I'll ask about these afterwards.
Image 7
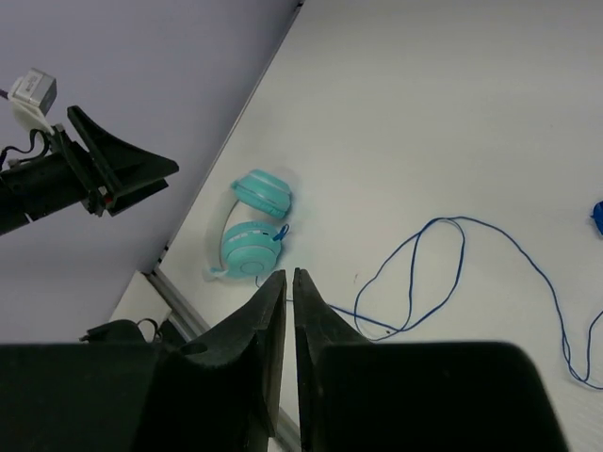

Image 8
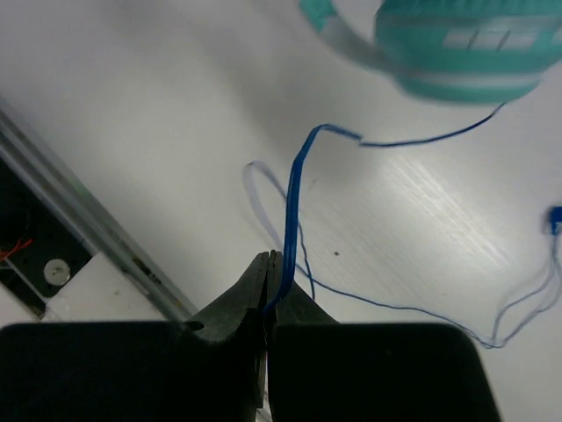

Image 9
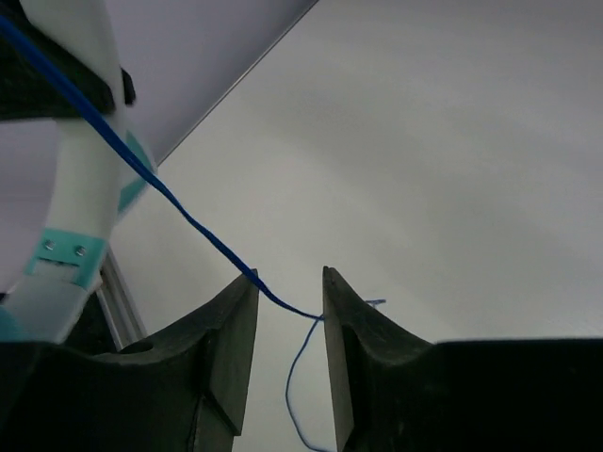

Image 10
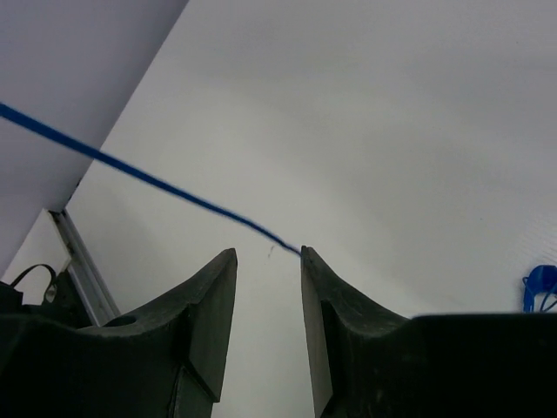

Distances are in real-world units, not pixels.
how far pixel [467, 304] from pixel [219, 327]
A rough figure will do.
18 centimetres.
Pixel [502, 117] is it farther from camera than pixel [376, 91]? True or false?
False.
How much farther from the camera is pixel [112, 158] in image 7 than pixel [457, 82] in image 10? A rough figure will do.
13 centimetres.
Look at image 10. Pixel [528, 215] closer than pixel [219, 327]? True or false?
False.
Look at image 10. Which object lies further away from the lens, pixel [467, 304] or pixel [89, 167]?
Pixel [89, 167].
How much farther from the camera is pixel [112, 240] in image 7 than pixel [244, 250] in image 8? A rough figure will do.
38 centimetres.
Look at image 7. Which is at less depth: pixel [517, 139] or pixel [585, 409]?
Pixel [585, 409].
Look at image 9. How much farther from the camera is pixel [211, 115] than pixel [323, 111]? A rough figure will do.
13 centimetres.
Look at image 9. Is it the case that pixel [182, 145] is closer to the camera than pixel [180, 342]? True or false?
False.
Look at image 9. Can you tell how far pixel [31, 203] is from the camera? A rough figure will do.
62 centimetres.
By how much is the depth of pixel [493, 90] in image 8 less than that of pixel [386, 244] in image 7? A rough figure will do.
30 centimetres.
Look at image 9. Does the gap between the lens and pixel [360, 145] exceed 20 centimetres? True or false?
True.
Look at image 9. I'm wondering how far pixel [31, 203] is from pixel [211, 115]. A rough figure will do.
33 centimetres.
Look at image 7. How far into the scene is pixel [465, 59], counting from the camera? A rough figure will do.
47 centimetres.
